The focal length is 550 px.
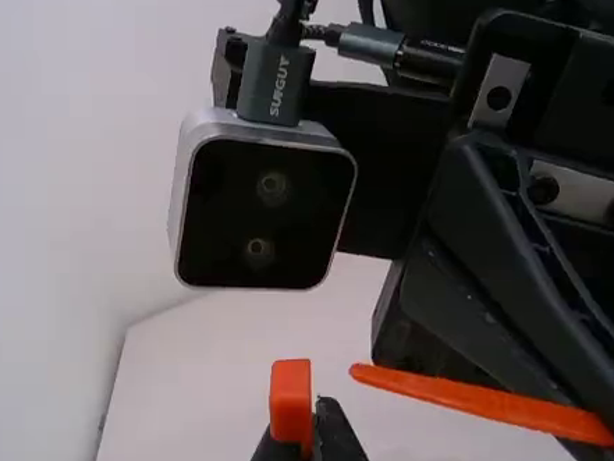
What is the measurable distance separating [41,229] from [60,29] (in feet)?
0.987

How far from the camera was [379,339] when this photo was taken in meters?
0.151

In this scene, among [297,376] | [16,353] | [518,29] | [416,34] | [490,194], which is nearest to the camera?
[297,376]

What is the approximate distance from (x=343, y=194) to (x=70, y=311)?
2.567 feet

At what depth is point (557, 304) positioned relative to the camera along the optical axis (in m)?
0.089

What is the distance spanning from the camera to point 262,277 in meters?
0.141

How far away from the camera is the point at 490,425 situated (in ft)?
1.639

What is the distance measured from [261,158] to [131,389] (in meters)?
0.745

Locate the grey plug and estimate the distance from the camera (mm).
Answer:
(263, 84), 128 mm

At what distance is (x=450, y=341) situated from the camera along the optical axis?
4.54 inches

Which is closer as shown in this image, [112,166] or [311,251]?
[311,251]

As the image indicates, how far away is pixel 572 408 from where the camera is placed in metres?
0.081

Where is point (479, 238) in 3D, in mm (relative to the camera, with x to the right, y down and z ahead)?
(35, 2, 110)

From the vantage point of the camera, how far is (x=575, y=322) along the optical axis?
0.284 ft

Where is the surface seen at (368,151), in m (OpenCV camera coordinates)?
(0.017, -0.022, 0.151)

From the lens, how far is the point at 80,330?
816 millimetres

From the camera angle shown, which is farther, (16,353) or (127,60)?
(127,60)

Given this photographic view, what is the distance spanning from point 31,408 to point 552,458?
55.0cm
